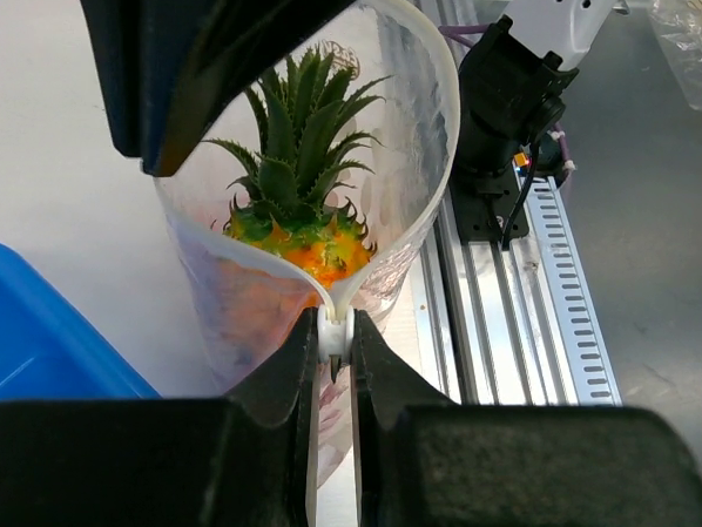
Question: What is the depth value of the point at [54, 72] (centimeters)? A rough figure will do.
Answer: ~48 centimetres.

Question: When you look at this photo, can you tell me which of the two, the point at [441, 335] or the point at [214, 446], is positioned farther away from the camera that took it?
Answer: The point at [441, 335].

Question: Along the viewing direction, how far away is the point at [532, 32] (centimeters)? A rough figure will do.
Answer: ~34 centimetres.

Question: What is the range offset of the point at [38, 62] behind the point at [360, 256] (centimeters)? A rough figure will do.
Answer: ~23 centimetres.

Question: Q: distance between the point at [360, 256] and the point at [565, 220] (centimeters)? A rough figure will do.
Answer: ~31 centimetres.

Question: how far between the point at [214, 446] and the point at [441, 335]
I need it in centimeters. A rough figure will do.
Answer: ~39 centimetres.

